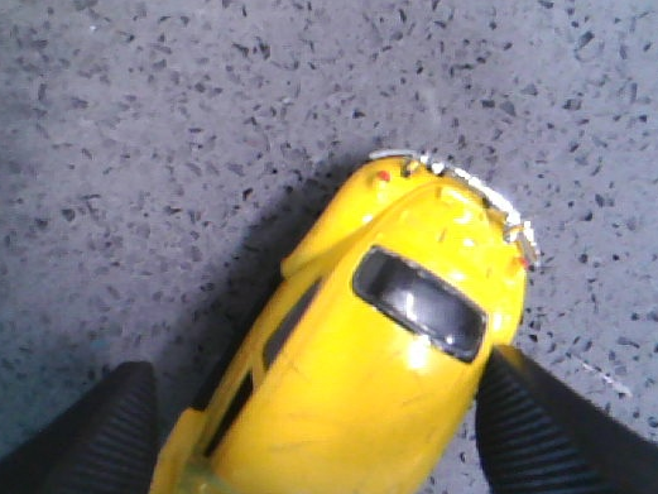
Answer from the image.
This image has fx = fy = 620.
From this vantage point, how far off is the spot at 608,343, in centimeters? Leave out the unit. 14.5
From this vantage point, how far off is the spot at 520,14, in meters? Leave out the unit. 0.131
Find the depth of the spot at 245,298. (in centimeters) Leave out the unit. 14.9
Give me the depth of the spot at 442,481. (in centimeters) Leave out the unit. 15.6
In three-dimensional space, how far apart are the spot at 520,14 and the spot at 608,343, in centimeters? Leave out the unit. 7.7
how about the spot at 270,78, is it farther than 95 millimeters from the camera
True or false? True.
